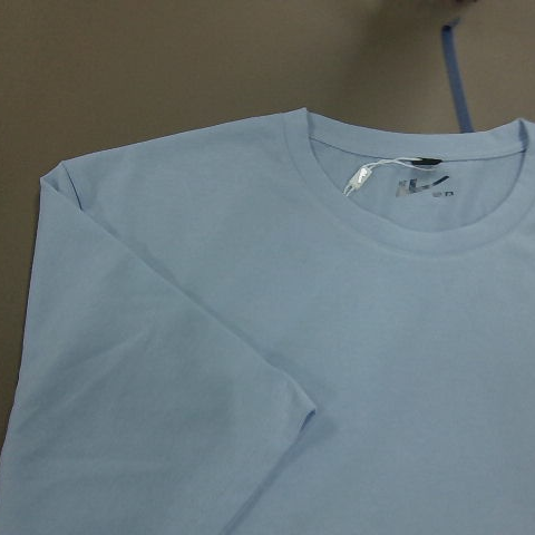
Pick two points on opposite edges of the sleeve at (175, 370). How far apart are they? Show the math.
Real size ≈ 15.1 cm
Edge pixels: (22, 348), (302, 389)
Apparent size = √((302 - 22)² + (389 - 348)²) = 283 px
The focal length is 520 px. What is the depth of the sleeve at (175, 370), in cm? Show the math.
Distance from the camera = focal length × real size / apparent size = 520 × 15.1 / 283 = 27.7 cm
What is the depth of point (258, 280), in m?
0.309
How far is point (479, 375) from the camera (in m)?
0.299
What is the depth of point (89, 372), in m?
0.275
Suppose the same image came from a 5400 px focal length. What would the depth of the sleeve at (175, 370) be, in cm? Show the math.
Distance from the camera = focal length × real size / apparent size = 5400 × 15.1 / 283 = 288.1 cm
